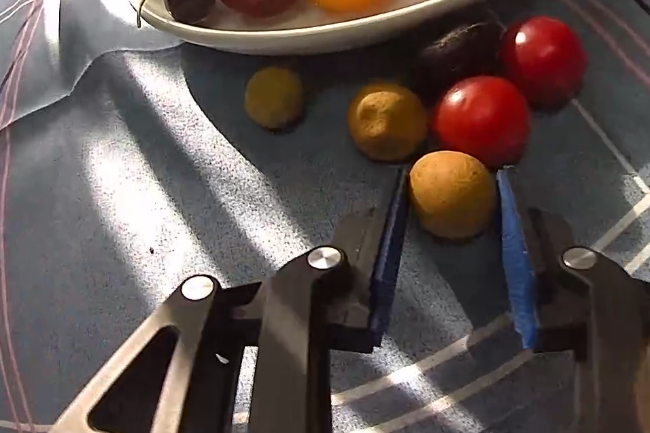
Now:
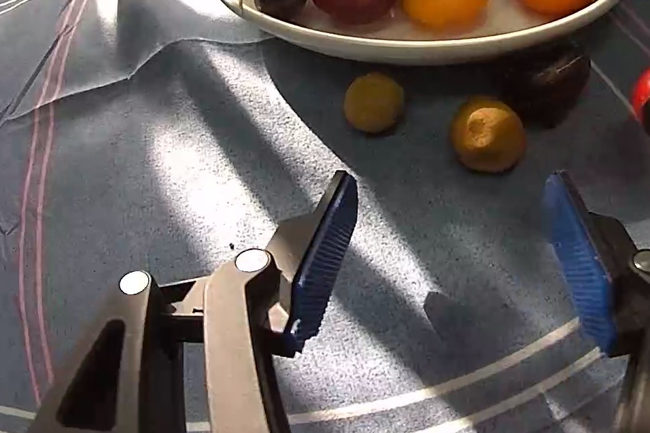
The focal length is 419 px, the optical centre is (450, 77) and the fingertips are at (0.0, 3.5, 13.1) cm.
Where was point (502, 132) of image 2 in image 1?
[396, 116]
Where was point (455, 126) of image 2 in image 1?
[350, 114]
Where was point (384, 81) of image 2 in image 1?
[279, 73]
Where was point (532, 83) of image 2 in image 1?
[424, 58]
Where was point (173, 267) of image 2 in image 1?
[105, 274]
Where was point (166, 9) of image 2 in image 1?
[97, 24]
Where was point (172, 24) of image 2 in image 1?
[101, 38]
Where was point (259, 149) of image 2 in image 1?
[173, 153]
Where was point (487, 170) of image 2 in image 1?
[388, 158]
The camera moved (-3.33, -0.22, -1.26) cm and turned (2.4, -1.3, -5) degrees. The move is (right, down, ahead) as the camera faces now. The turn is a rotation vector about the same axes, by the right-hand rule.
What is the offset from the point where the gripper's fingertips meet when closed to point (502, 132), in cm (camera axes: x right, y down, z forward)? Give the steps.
In image 1: (396, 116)
Lens distortion: small
Corrected for the turn = (396, 116) rotated by (-2.4, 1.3, 5) degrees = (401, 129)
Shift in x = 401 - 502 = -101 px
Pixels from centre = 401 - 450 = -49 px
Depth = (focal length * move right - pixels from centre * move ahead) / shift = (419 * (-3.33) - (-49) * (-1.26)) / (-101) = (-1395.27 - 61.74) / (-101) = -1457.01 / (-101) = 14.4 cm
Right of the camera = (x - centre x) * depth / focal length = (502 - 450) * 14.4 / 419 = 1.8 cm
Down from the camera = (y - centre y) * depth / focal length = (132 - 77) * 14.4 / 419 = 1.9 cm
Offset = (right, down, depth) - fingertips = (1.8, 1.9, 14.4) - (0.0, 3.5, 13.1) = (1.8, -1.6, 1.3) cm
Between the fingers? no
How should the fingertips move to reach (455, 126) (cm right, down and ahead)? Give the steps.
In image 1: (350, 114)
Lens distortion: small
Corrected for the turn = (350, 114) rotated by (-2.4, 1.3, 5) degrees = (356, 123)
Shift in x = 356 - 455 = -99 px
Pixels from centre = 356 - 450 = -94 px
Depth = (focal length * move right - pixels from centre * move ahead) / shift = (419 * (-3.33) - (-94) * (-1.26)) / (-99) = (-1395.27 - 118.44) / (-99) = -1513.71 / (-99) = 15.3 cm
Right of the camera = (x - centre x) * depth / focal length = (455 - 450) * 15.3 / 419 = 0.2 cm
Down from the camera = (y - centre y) * depth / focal length = (126 - 77) * 15.3 / 419 = 1.8 cm
Offset = (right, down, depth) - fingertips = (0.2, 1.8, 15.3) - (0.0, 3.5, 13.1) = (0.2, -1.7, 2.2) cm
Between the fingers? no
